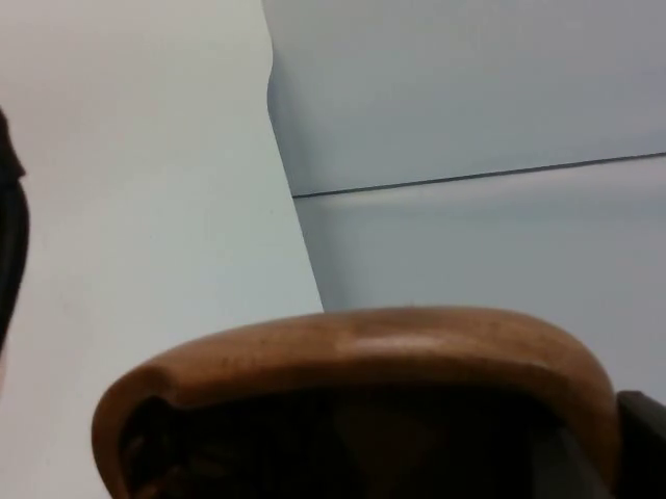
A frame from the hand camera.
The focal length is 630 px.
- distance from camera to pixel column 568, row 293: 48.3cm.
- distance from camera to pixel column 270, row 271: 54.3cm.
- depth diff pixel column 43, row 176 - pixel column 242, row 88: -13.5cm.
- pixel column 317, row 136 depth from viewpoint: 56.0cm.
